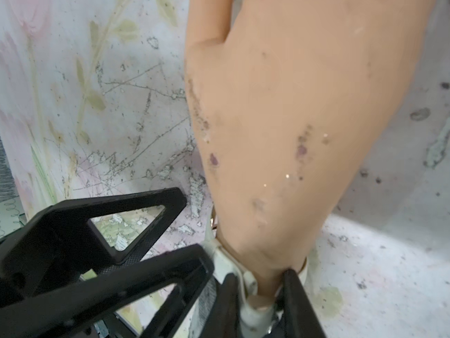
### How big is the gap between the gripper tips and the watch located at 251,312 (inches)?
0.4 inches

